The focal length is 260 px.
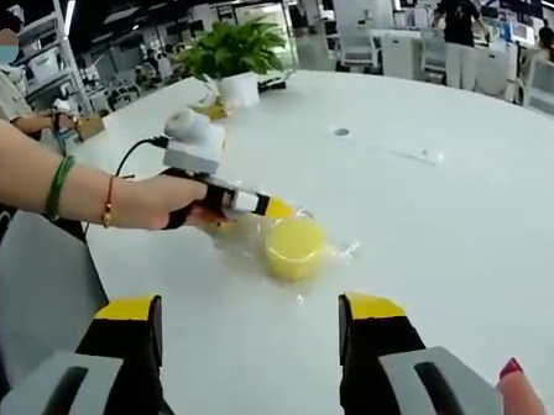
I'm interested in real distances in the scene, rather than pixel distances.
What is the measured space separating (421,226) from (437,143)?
27.5 cm

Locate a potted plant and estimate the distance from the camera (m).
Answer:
(235, 53), 0.739 m

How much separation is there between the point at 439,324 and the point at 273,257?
223 mm

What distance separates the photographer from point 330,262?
0.337 meters

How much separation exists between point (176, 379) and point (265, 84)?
104.4 centimetres

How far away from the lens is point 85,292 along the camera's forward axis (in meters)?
0.341

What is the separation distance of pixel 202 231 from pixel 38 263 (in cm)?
29.6

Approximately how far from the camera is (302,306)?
295 mm

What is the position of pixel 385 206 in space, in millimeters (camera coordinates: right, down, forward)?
(174, 2, 395)

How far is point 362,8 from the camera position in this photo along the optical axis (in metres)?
3.786

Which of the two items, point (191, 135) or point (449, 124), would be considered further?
point (449, 124)

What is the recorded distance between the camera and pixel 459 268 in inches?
10.95

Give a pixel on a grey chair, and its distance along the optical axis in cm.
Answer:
(38, 276), 26.4 cm

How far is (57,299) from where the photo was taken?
26.9 cm

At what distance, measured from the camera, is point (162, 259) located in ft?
1.271

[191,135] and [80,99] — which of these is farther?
[80,99]

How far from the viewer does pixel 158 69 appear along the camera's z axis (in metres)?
4.873

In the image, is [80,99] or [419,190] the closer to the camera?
[419,190]

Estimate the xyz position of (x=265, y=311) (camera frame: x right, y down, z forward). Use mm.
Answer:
(-12, 126, 298)

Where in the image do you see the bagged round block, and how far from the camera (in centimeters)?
[293,247], 32.2 centimeters
